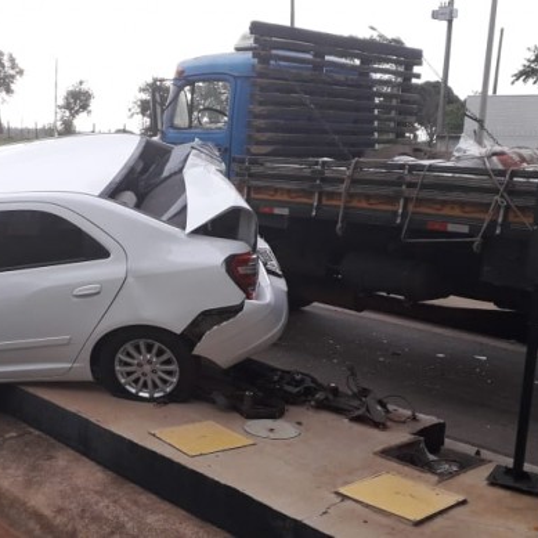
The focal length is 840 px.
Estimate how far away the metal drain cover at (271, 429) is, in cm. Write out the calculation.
Edge pixels: (242, 428), (300, 430)
Physical span ~ 33.7 cm
Span in the image = sqrt((300 - 242)**2 + (430 - 428)**2) = 58 px
Distance = focal length * physical span / span in the image = 840 * 33.7 / 58 = 488.1 cm
